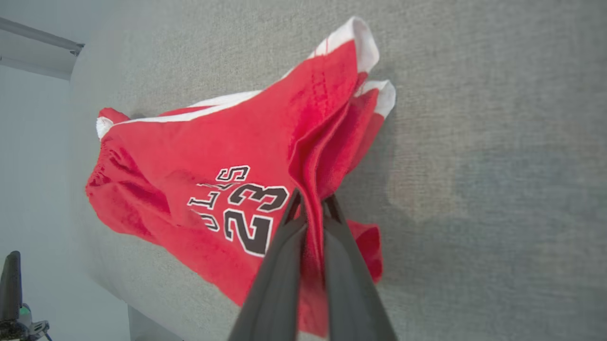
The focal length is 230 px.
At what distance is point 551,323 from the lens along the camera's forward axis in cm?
9.3

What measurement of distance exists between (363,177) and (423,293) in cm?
6.6

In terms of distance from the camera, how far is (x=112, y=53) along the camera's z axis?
1.034 ft

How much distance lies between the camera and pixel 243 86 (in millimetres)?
175

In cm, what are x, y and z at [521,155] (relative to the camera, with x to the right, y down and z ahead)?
(9.4, -0.7, 9.7)

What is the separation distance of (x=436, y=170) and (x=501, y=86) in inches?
1.79

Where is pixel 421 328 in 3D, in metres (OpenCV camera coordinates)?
(0.061, 0.082, 0.119)

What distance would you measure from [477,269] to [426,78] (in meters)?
0.09

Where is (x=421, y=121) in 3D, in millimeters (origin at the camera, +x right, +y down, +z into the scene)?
(59, -25, 116)

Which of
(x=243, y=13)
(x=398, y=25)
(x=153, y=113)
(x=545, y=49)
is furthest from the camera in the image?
(x=153, y=113)

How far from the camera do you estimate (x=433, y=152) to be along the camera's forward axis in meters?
0.11

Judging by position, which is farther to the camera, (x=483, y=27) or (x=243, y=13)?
(x=243, y=13)

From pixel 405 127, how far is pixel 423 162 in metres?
0.02

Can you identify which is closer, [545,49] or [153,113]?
[545,49]

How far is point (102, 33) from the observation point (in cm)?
34.0

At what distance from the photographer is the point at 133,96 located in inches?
10.70

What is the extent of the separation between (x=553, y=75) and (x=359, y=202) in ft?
0.33

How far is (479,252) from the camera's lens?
105mm

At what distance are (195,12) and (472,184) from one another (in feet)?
0.85

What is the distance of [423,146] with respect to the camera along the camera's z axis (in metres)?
0.12

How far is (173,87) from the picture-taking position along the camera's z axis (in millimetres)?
223

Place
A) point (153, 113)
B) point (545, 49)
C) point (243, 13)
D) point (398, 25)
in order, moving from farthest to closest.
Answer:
point (153, 113), point (243, 13), point (398, 25), point (545, 49)
